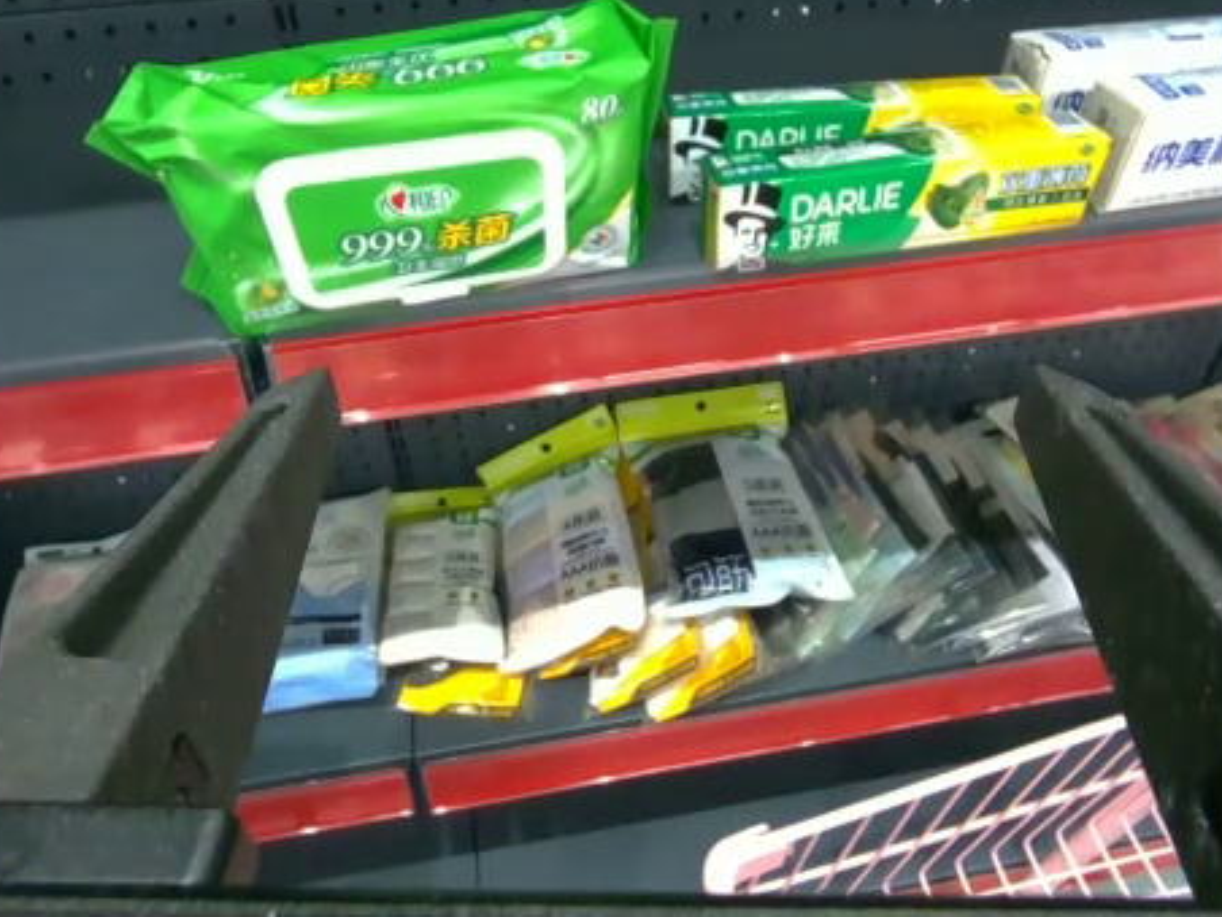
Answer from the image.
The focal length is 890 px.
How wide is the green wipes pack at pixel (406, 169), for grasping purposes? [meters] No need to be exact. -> 0.11 m
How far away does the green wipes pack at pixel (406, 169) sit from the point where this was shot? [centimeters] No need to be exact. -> 34 cm
